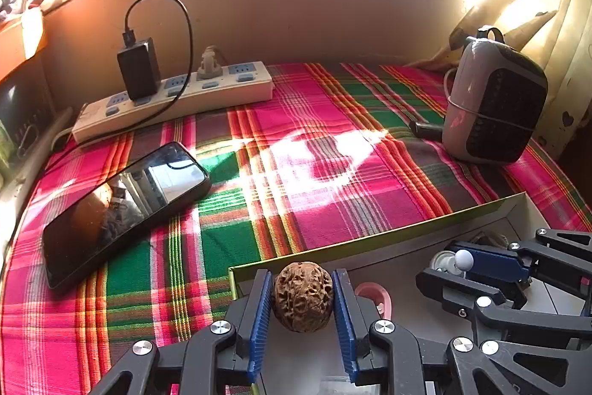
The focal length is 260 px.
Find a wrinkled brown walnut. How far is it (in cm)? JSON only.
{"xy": [303, 295], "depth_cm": 10.0}
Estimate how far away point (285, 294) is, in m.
0.104
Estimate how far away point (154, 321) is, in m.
0.130
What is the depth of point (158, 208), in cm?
16.9
